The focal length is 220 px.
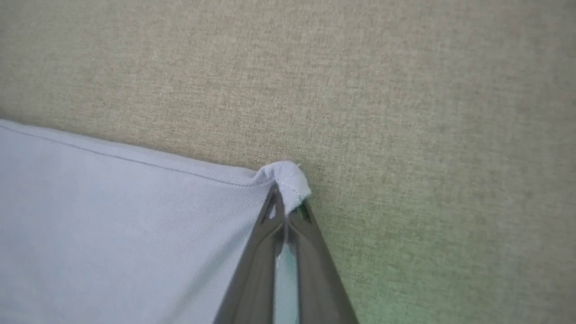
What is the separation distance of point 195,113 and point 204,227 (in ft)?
0.194

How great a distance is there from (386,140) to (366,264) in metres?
0.055

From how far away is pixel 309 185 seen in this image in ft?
0.335

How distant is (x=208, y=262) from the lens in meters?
0.101

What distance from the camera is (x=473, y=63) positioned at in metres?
0.100

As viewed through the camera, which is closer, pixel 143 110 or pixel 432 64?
pixel 432 64

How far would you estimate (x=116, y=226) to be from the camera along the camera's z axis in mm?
112

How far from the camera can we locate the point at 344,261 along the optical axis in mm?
96

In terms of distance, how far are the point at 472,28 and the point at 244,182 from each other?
0.437 feet

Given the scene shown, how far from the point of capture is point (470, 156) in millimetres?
94

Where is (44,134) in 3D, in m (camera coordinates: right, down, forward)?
(-0.148, -0.017, 0.129)

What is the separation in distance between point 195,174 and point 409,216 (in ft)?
0.326

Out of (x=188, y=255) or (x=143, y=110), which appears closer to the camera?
(x=188, y=255)

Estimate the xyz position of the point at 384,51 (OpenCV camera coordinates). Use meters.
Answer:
(0.048, -0.054, 0.107)

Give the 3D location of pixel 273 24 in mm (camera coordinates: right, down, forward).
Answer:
(-7, -75, 120)

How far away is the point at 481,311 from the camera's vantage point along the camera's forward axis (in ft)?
0.281

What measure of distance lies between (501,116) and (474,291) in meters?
0.076

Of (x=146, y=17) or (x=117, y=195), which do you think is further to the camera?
(x=146, y=17)

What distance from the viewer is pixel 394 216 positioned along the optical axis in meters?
0.095

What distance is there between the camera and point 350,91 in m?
0.106

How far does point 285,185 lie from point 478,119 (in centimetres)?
9.0
